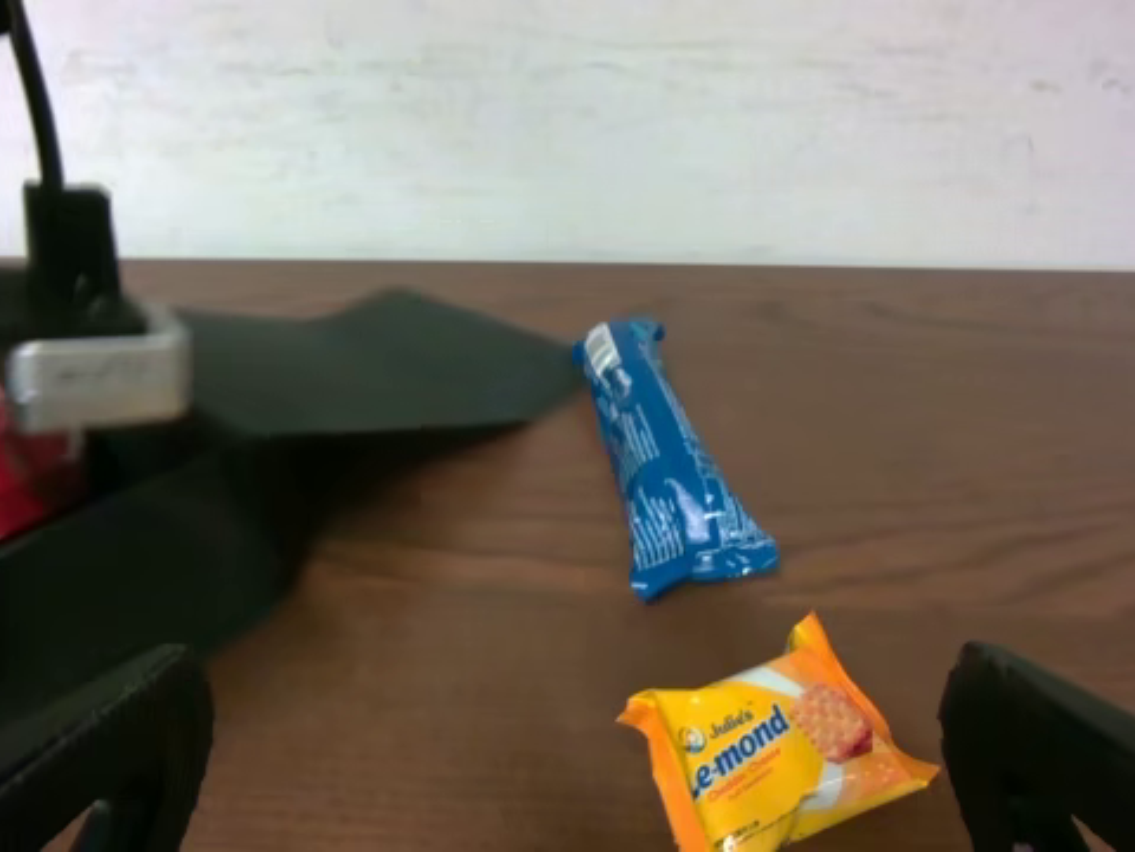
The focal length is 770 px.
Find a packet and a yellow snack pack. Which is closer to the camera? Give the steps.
Packet: at (696, 536), depth ≈ 30.0 cm
Yellow snack pack: at (779, 758), depth ≈ 23.1 cm
Compare the depths: 23.1 < 30.0
Closer: yellow snack pack
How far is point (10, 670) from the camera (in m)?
0.216
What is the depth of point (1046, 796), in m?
0.075
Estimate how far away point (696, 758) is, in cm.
23.3
